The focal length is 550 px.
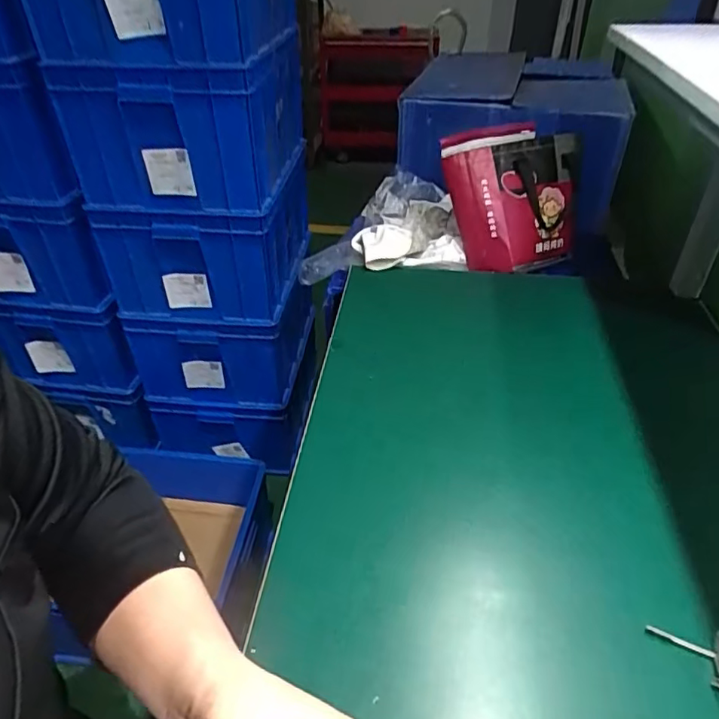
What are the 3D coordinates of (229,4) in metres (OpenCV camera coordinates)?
(-0.227, -0.621, 0.965)

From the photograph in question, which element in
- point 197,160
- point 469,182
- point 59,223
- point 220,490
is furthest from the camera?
point 220,490

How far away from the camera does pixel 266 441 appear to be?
5.295 feet

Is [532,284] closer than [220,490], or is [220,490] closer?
[532,284]

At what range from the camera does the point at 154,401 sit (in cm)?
154.7

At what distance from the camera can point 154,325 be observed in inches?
54.80

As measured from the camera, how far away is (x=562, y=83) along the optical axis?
55.96 inches

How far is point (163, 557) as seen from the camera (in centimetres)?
34.7

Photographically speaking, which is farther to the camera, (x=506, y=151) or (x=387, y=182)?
(x=387, y=182)

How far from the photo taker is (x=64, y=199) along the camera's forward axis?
1.210 metres

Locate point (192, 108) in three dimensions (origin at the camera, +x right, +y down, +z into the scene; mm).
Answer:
(-319, -478, 1054)

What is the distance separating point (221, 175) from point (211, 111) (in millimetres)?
137

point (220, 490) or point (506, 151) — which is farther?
point (220, 490)

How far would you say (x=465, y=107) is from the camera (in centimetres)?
129.4

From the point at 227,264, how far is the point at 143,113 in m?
0.350

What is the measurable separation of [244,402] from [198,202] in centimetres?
56.0

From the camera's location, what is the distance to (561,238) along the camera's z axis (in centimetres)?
101.9

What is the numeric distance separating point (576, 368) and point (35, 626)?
2.796 ft

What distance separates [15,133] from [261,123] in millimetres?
501

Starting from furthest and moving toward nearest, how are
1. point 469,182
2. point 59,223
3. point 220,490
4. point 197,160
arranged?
point 220,490
point 59,223
point 197,160
point 469,182

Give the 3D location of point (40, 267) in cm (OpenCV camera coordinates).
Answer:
(-77.3, -22.2, 133.9)

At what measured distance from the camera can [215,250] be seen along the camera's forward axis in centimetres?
125.4

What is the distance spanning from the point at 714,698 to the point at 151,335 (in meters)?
1.309
